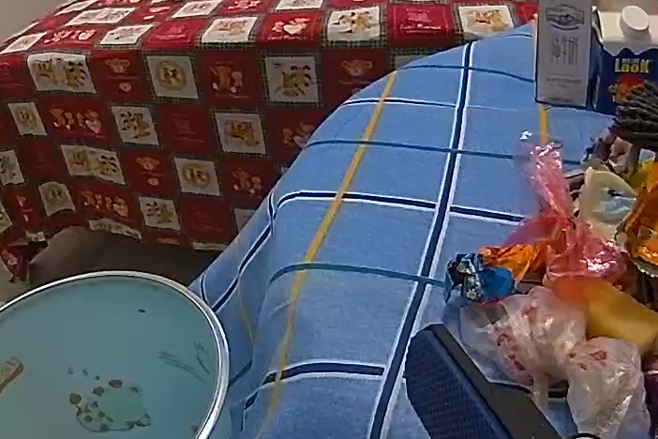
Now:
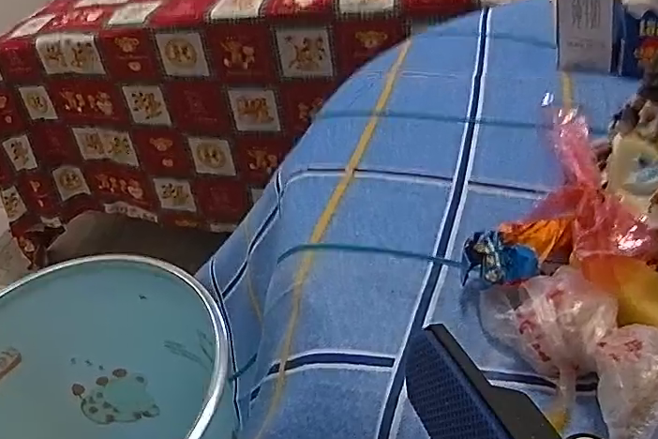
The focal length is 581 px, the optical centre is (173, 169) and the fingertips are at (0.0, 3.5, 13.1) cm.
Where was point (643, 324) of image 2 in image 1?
[608, 337]
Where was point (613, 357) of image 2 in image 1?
[581, 366]
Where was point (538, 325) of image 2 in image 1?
[514, 338]
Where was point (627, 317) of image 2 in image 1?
[594, 331]
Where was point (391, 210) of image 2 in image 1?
[378, 233]
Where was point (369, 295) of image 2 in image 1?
[358, 311]
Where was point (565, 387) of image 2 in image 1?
[538, 393]
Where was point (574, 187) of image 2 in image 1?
[548, 214]
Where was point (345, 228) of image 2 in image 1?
[336, 248]
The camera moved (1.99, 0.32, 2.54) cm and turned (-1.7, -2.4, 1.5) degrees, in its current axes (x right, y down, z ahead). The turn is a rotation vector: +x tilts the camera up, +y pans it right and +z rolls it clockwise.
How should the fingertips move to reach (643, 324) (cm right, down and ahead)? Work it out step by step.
In image 1: (608, 337)
Lens distortion: too large to triangulate
Depth ≈ 19.1 cm
Right of the camera ≈ 21.3 cm
Down from the camera ≈ 7.0 cm
From the fingertips = (right, down, depth) − fingertips = (21.3, 7.0, 19.1) − (0.0, 3.5, 13.1) = (21.3, 3.5, 6.0) cm
Between the fingers? no
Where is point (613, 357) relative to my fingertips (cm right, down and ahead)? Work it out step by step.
In image 1: (581, 366)
Lens distortion: large, but it has little effect on this depth
Without the rotation = (581, 366) rotated by (1.7, 2.4, -1.5) degrees = (619, 342)
Parallax in y = 342 − 357 = -15 px
Pixels from centre = 342 − 169 = 173 px
Depth = (focal length × move down − pixels from centre × move ahead) / parallax = (581 × 0.32 − 173 × 2.54) / (-15) = (185.92 − 439.42) / (-15) = -253.5 / (-15) = 16.9 cm
Right of the camera ≈ 17.2 cm
Down from the camera ≈ 7.3 cm
From the fingertips = (right, down, depth) − fingertips = (17.2, 7.3, 16.9) − (0.0, 3.5, 13.1) = (17.2, 3.8, 3.8) cm
Between the fingers? no
